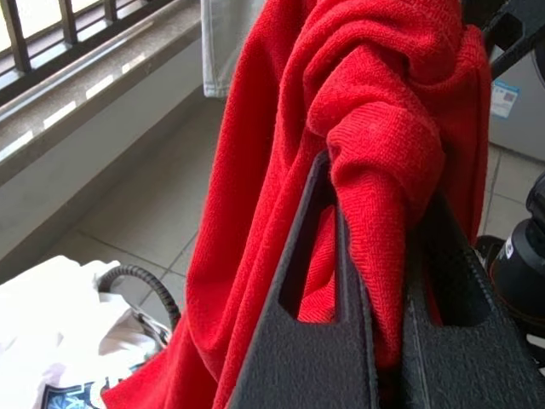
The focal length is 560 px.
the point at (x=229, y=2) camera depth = 851 mm
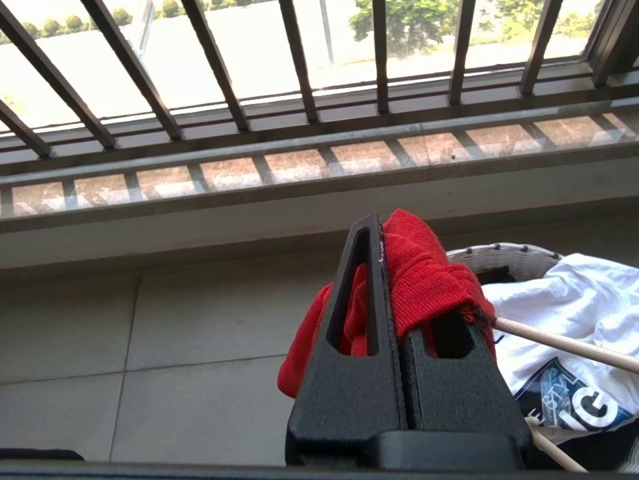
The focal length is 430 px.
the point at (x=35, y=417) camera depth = 951 mm
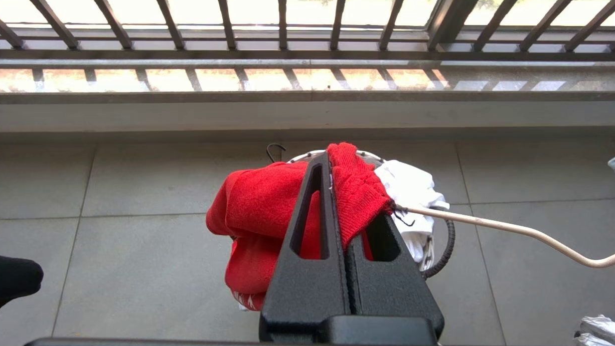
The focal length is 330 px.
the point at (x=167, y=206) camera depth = 977 mm
